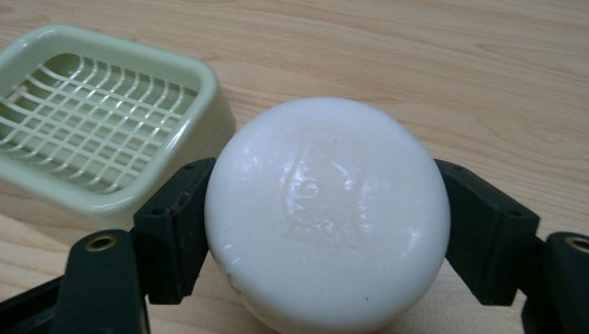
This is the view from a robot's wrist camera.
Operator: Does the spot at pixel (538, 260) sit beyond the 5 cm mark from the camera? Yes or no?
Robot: Yes.
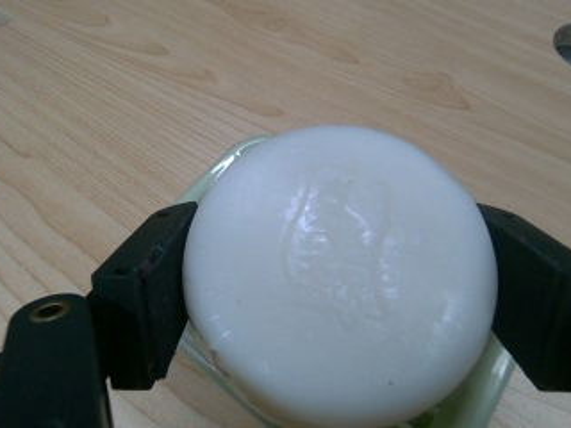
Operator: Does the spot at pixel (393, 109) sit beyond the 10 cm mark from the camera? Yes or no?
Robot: Yes.
